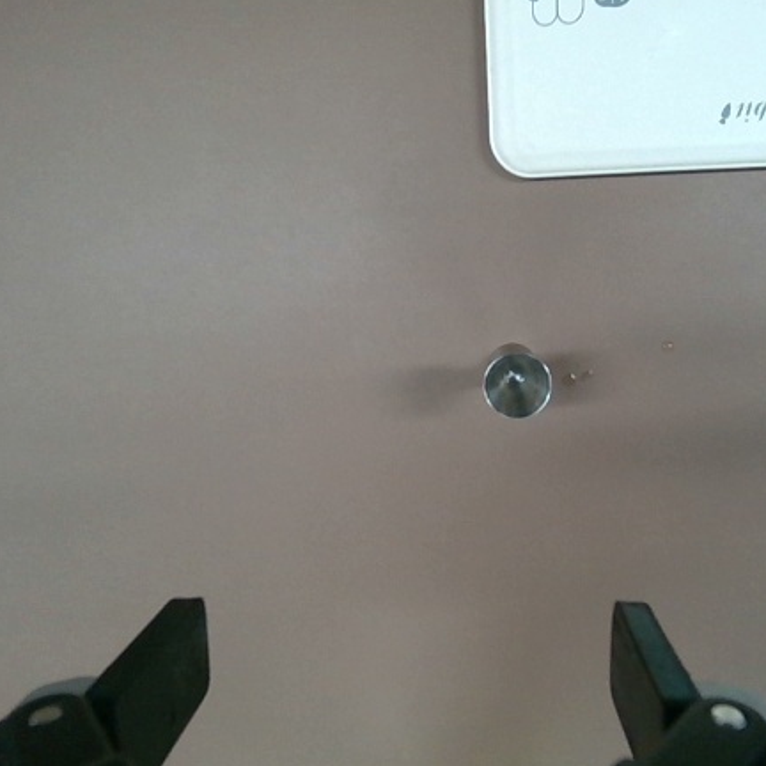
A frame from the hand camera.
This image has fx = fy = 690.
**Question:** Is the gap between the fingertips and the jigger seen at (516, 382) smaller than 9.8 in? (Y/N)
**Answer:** N

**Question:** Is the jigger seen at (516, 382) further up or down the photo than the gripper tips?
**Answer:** up

